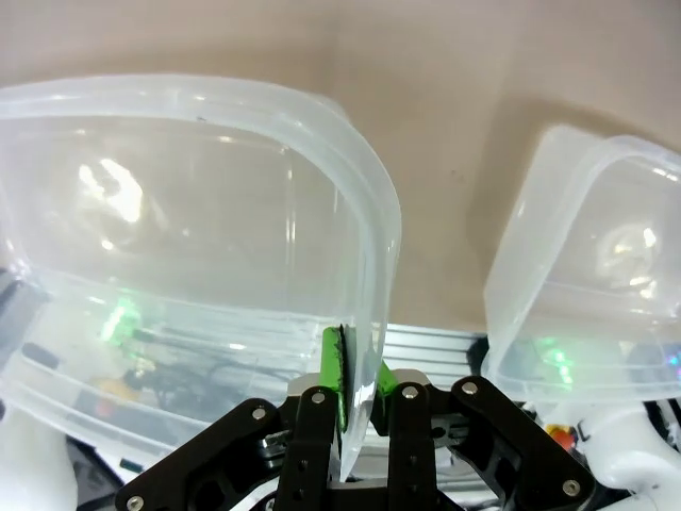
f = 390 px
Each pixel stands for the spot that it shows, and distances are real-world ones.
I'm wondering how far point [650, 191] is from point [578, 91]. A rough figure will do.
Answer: 5in
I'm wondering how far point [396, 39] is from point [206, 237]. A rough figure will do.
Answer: 8in
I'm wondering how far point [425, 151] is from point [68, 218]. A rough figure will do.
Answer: 13in
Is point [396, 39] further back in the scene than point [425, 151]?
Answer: nope
